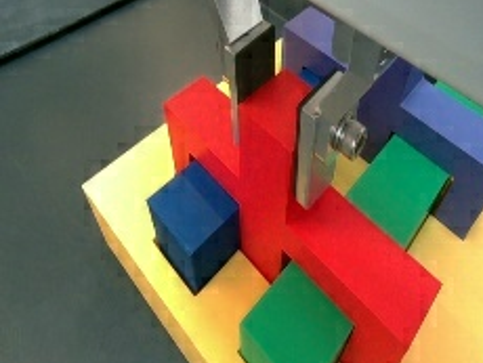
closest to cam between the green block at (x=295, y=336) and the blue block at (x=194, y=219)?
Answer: The green block, by the look of it.
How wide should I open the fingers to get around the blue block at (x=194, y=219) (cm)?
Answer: That'd be about 4.4 cm.
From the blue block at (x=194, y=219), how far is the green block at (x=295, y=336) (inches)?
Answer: They're about 2.7 in apart.
